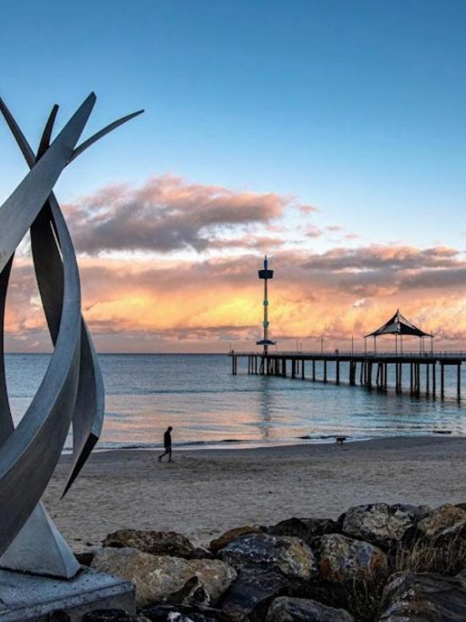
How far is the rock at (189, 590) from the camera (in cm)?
686.7
